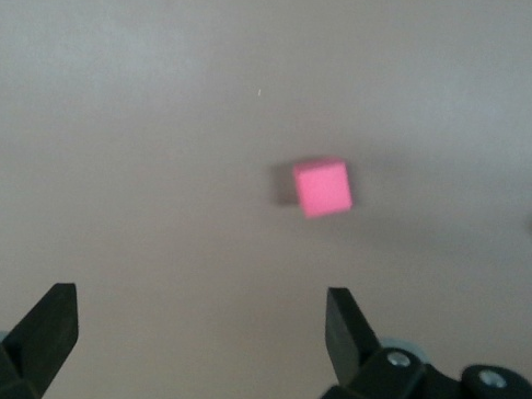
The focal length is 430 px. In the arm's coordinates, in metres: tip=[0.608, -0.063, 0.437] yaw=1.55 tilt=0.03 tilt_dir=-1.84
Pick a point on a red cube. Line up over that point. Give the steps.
Red cube: pixel (323, 186)
Spot straight below the gripper: (232, 169)
Error right in the picture ≈ 0.117 m
Error up in the picture ≈ -0.017 m
Picture right, in the arm's axes = (cos(yaw), sin(yaw)) = (cos(1.55), sin(1.55)) = (0.021, 1.000)
Picture up, in the arm's axes = (-sin(yaw), cos(yaw)) = (-1.000, 0.021)
Move = error right × picture right + error up × picture up = 0.117 × (0.021, 1.000) + (-0.017) × (-1.000, 0.021) = (0.019, 0.117) m
Goal = tip + move = (0.608, -0.063) + (0.019, 0.117) = (0.627, 0.054) m
Length of the move = √(0.019² + 0.117²) = 0.119 m
Already lined up (within 0.02 m)? 0.119 ≥ 0.02, so no
